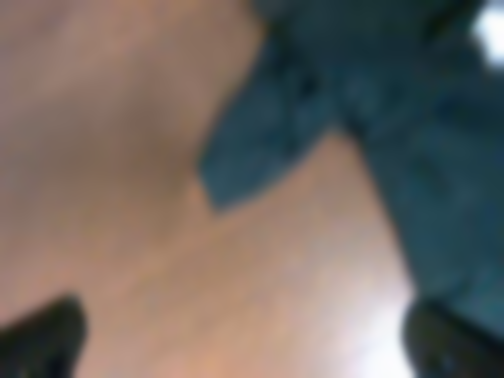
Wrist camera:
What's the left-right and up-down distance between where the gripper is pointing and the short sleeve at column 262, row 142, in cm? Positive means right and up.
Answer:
+1.2, +0.4
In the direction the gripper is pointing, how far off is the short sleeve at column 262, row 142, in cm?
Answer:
14.7
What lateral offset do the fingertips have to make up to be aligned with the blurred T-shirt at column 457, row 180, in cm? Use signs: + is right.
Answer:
+13.7
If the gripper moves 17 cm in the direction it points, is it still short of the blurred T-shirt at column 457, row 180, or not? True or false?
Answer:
False.
